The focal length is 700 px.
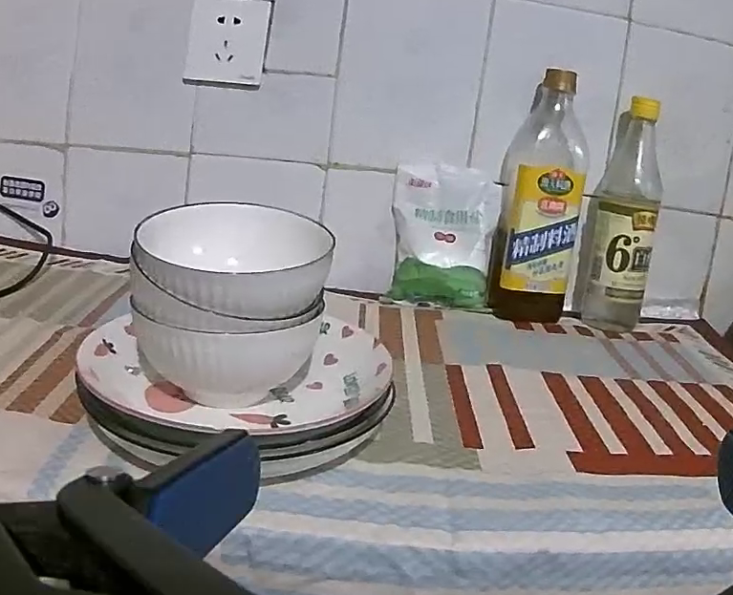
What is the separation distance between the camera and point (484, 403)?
0.523 metres

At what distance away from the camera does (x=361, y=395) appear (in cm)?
44.0

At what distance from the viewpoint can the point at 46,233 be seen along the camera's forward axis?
0.785 meters

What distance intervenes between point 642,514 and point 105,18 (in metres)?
0.714

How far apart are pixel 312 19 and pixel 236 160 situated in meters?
0.172

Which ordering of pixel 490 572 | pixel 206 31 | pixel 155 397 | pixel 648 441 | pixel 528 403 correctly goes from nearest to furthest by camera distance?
1. pixel 490 572
2. pixel 155 397
3. pixel 648 441
4. pixel 528 403
5. pixel 206 31

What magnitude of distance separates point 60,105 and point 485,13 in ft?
1.597

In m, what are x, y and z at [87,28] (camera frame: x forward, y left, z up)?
(0.718, 0.323, 0.294)

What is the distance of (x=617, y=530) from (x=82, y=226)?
0.662m

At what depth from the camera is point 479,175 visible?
74.9cm

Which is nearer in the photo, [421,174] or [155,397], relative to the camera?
[155,397]

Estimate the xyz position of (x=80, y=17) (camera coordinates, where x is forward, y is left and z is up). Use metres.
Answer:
(0.715, 0.333, 0.307)

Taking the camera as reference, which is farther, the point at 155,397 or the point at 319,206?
the point at 319,206

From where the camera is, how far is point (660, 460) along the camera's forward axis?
1.473ft

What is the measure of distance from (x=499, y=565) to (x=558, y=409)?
0.627 ft

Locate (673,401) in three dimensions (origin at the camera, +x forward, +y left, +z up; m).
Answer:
(0.555, -0.255, -0.090)

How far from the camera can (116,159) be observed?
2.496 feet

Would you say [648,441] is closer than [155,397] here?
No

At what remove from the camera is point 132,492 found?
0.104 meters

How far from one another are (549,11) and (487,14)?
0.224ft

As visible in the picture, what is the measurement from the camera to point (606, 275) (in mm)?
717

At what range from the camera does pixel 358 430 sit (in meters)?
0.404

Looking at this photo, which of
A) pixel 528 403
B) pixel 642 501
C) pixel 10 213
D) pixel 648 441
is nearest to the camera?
pixel 642 501
